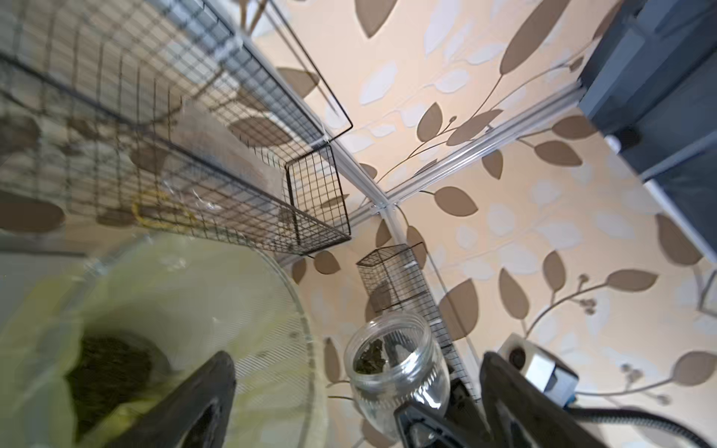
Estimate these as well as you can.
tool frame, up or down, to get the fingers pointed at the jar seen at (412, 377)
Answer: Down.
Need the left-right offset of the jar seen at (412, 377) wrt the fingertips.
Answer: 4.2 cm to the right.
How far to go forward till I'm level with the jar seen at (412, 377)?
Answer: 5.9 cm.
